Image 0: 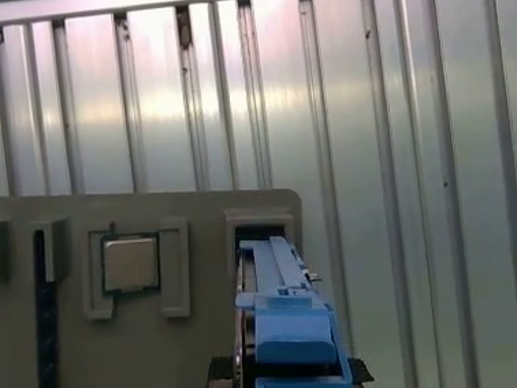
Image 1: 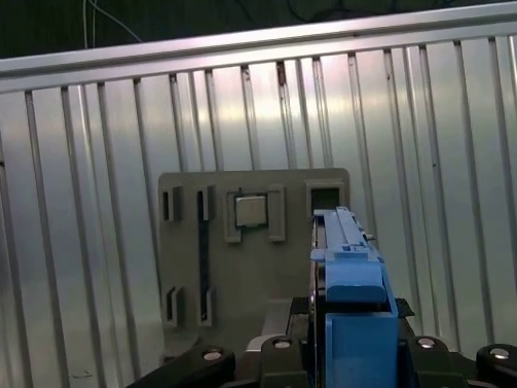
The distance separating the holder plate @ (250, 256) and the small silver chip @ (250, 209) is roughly 5.4 cm.
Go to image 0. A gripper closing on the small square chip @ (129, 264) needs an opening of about 3.3 cm.
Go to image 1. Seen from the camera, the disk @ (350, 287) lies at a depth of 12.0 cm.
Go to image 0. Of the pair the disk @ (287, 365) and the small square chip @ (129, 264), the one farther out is the small square chip.
